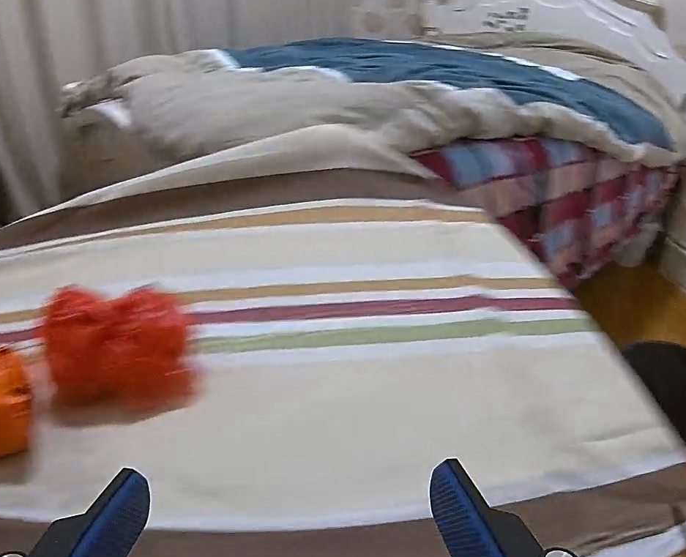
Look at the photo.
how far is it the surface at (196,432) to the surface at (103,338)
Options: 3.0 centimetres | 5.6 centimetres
5.6 centimetres

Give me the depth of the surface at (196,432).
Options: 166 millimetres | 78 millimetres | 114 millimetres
166 millimetres

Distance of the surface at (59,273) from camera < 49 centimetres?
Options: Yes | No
Yes

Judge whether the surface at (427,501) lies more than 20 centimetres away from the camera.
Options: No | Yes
No

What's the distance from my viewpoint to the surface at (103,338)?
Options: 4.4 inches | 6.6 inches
6.6 inches

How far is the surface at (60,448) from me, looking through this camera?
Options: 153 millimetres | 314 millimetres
153 millimetres

